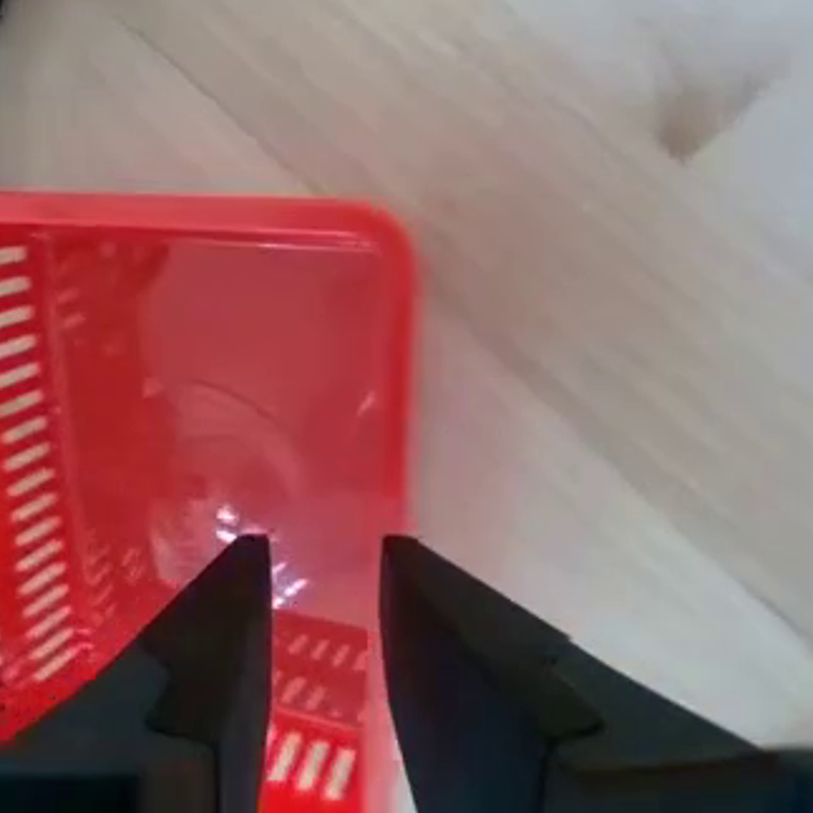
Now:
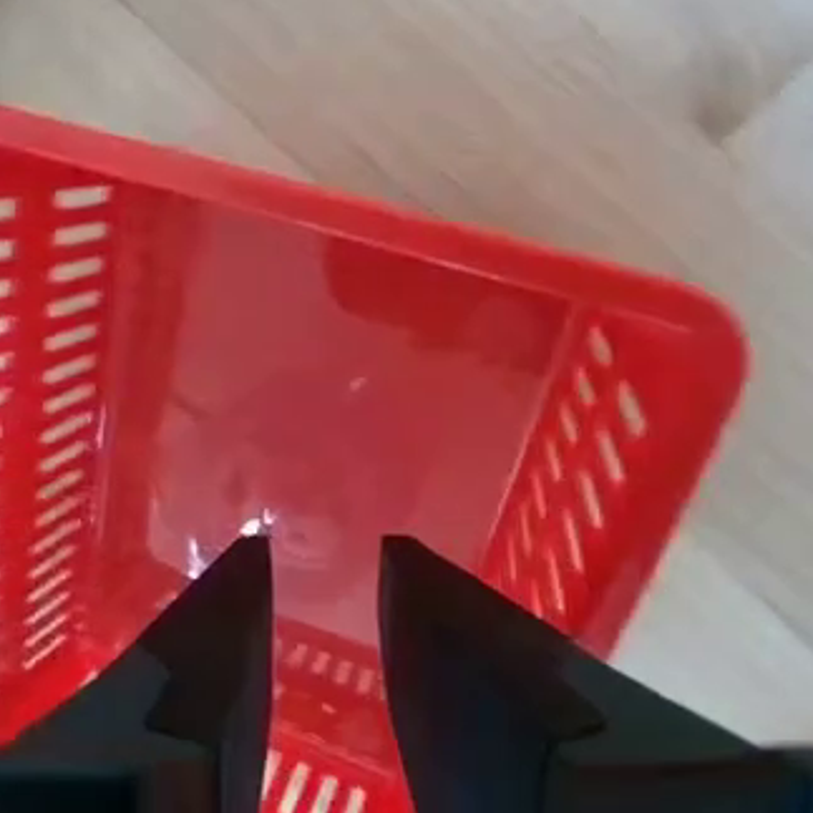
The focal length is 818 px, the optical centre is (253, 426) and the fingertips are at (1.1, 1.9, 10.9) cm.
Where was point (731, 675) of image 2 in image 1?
[718, 661]
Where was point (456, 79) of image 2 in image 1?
[446, 106]
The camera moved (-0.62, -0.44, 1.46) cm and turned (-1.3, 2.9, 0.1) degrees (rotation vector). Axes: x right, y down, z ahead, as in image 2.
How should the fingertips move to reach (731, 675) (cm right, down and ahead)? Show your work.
Match in image 1: (718, 661)
Lens distortion: small
With the camera's turn undone = (718, 661) rotated by (1.3, -2.9, -0.1) degrees = (662, 634)
Parallax in x = 662 − 731 = -69 px
Pixels from centre = 662 − 253 = 409 px
Depth = (focal length × move right − pixels from centre × move ahead) ÷ parallax = (818 × (-0.62) − 409 × 1.46) ÷ (-69) = (-507.16 − 597.14) ÷ (-69) = -1104.3 ÷ (-69) = 16.0 cm
Right of the camera = (x − centre x) × depth ÷ focal length = (731 − 253) × 16.0 ÷ 818 = 9.3 cm
Down from the camera = (y − centre y) × depth ÷ focal length = (675 − 426) × 16.0 ÷ 818 = 4.9 cm
Offset = (right, down, depth) − fingertips = (9.3, 4.9, 16.0) − (1.1, 1.9, 10.9) = (8.2, 3.0, 5.1) cm
Would the fingertips close on that exact spot? no
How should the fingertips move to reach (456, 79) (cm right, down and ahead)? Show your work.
Match in image 1: (446, 106)
Lens distortion: small
With the camera's turn undone = (446, 106) rotated by (1.3, -2.9, -0.1) degrees = (404, 88)
Parallax in x = 404 − 456 = -52 px
Pixels from centre = 404 − 253 = 151 px
Depth = (focal length × move right − pixels from centre × move ahead) ÷ parallax = (818 × (-0.62) − 151 × 1.46) ÷ (-52) = (-507.16 − 220.46) ÷ (-52) = -727.62 ÷ (-52) = 14.0 cm
Right of the camera = (x − centre x) × depth ÷ focal length = (456 − 253) × 14.0 ÷ 818 = 3.5 cm
Down from the camera = (y − centre y) × depth ÷ focal length = (79 − 426) × 14.0 ÷ 818 = -5.9 cm
Offset = (right, down, depth) − fingertips = (3.5, -5.9, 14.0) − (1.1, 1.9, 10.9) = (2.4, -7.8, 3.1) cm
Would the fingertips close on that exact spot? no
